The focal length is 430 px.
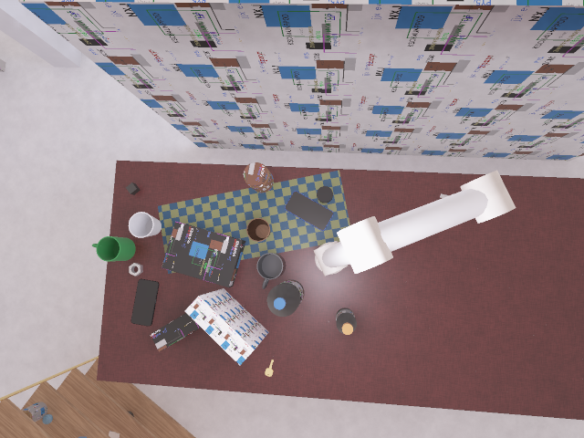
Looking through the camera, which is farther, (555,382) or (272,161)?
(272,161)

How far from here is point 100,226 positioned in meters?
2.438

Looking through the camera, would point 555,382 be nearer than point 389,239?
No

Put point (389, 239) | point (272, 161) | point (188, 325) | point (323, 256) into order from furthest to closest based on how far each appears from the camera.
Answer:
point (272, 161), point (188, 325), point (323, 256), point (389, 239)

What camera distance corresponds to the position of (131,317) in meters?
1.440

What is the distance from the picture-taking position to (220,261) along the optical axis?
1.378 m

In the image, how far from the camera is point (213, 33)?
1127 millimetres

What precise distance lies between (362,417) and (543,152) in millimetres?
1623

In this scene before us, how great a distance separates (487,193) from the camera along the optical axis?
33.05 inches

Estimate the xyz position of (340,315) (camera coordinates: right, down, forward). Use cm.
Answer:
(14.3, 28.1, 124.8)

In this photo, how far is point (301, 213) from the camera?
1415mm

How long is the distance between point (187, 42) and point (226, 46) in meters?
0.107

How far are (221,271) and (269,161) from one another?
3.677 feet

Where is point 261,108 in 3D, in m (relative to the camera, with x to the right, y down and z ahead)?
(-0.120, -0.437, 1.690)

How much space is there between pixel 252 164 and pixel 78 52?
1.816 m

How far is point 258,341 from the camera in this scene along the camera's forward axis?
1228 mm

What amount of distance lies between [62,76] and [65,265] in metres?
1.110

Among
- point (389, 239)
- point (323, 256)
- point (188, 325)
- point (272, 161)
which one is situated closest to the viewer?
point (389, 239)

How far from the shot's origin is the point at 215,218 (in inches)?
57.08

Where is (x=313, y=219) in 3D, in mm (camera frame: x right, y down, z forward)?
(71, 1, 1410)

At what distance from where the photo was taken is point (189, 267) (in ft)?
4.546

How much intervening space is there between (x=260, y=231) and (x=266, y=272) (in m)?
0.138

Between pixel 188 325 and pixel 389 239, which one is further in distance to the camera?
pixel 188 325
